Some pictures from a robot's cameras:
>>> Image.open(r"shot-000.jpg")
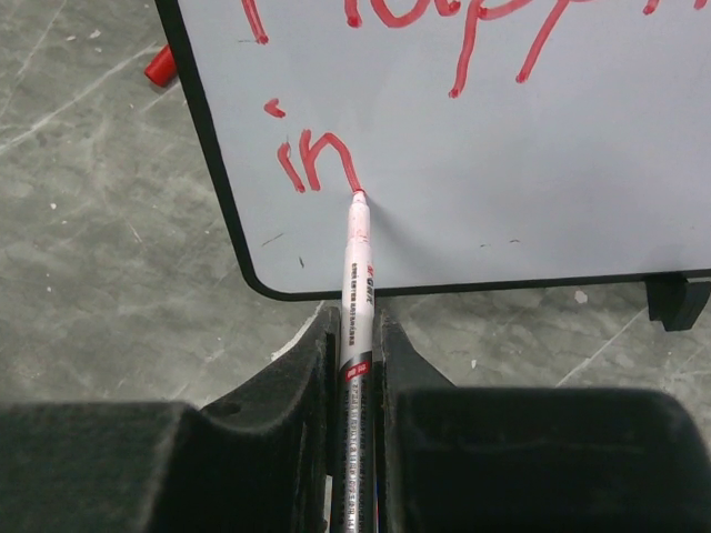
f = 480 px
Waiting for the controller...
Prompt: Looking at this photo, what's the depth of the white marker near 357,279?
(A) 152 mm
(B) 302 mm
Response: (A)

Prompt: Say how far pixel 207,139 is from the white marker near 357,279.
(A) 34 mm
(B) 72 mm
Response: (B)

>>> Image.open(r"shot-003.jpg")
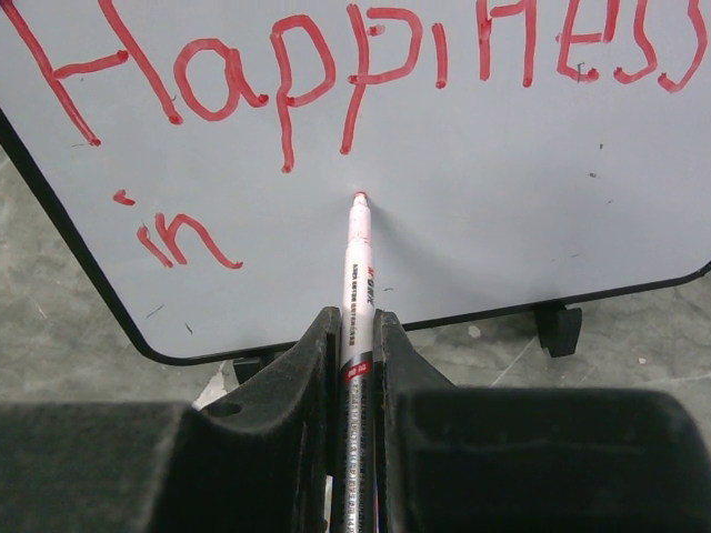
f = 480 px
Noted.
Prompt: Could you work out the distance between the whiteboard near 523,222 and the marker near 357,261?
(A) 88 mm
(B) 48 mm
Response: (A)

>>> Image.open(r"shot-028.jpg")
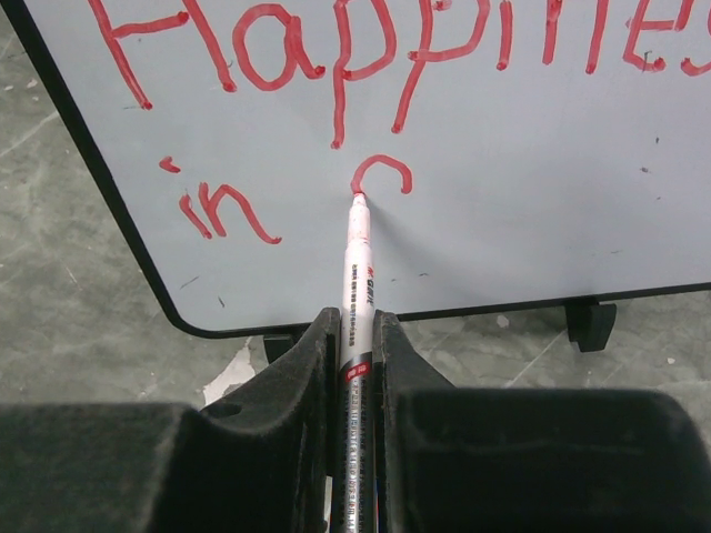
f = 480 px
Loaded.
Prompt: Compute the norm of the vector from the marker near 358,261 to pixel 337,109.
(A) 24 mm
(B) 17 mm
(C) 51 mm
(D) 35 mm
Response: (C)

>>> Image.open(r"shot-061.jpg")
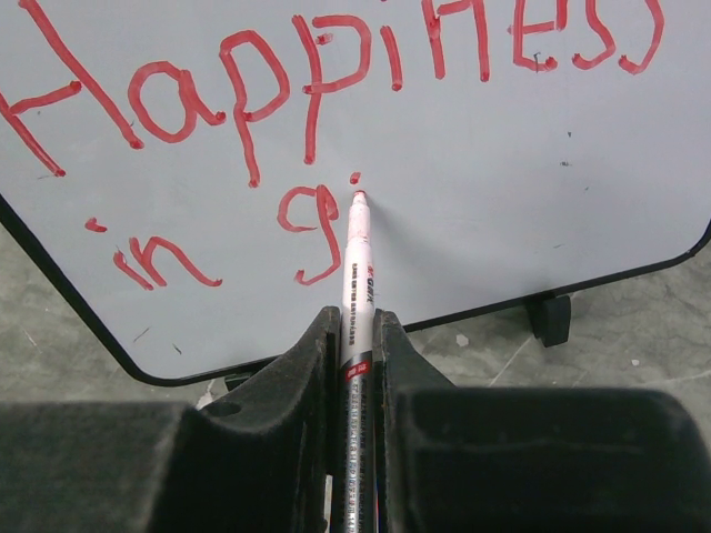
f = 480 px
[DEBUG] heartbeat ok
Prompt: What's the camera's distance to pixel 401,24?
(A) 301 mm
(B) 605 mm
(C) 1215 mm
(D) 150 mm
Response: (D)

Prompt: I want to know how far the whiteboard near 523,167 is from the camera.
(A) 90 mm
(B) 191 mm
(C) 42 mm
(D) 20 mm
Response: (B)

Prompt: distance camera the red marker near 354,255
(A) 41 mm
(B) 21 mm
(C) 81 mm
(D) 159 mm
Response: (D)

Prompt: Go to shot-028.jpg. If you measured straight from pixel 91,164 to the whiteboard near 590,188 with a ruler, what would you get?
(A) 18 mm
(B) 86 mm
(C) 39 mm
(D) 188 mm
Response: (D)

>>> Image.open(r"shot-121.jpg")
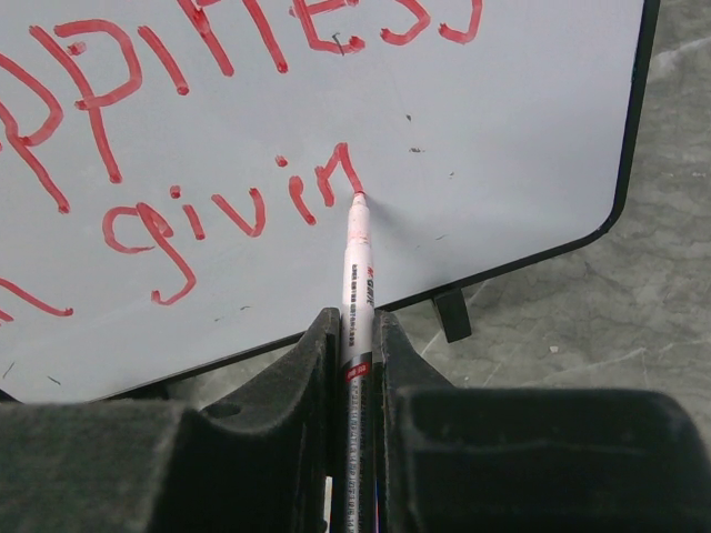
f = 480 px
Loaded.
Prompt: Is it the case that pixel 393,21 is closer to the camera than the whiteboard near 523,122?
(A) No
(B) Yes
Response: (B)

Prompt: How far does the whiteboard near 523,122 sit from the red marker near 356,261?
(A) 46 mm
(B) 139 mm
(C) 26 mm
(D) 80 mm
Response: (D)

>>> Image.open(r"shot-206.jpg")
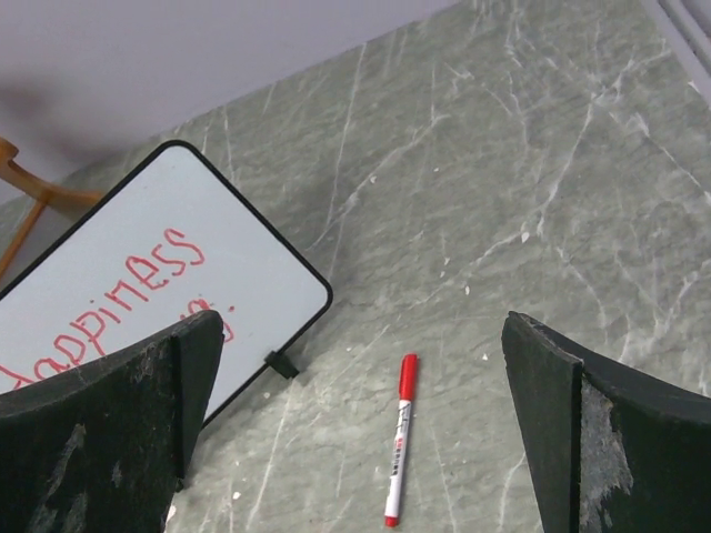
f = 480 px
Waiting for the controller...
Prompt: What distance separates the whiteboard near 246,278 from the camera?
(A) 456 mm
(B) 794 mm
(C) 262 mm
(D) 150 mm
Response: (A)

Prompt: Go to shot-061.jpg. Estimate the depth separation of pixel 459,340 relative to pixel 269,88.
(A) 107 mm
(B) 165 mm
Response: (A)

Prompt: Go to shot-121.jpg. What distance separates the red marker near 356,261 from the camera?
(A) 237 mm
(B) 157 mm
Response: (B)

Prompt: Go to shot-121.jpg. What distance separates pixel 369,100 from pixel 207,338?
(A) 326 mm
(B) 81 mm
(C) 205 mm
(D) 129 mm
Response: (D)

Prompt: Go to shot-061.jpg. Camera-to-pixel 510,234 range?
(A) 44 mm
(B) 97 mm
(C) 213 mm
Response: (C)

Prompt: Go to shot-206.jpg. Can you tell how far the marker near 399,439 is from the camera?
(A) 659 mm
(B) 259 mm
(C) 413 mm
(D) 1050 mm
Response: (C)

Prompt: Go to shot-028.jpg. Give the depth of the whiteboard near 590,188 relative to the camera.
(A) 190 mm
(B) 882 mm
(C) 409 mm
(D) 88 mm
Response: (A)

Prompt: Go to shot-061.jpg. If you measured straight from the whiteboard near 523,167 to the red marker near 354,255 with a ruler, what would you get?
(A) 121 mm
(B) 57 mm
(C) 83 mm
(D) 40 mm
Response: (C)

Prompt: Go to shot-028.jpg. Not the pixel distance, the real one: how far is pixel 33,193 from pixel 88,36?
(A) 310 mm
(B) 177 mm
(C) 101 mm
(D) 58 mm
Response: (B)

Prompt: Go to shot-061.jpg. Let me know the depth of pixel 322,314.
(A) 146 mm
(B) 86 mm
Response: (A)

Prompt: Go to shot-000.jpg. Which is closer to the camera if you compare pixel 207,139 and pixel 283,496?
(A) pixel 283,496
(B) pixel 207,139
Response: (A)

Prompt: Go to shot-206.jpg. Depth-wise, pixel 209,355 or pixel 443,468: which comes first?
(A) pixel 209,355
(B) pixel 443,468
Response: (A)

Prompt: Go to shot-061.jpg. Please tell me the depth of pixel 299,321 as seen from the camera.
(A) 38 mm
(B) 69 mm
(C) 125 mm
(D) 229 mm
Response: (D)

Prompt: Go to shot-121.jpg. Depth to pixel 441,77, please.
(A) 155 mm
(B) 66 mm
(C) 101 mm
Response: (A)

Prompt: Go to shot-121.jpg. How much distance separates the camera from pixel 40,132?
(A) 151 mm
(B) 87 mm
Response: (A)

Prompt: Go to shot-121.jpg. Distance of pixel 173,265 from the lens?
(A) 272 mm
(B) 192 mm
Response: (B)

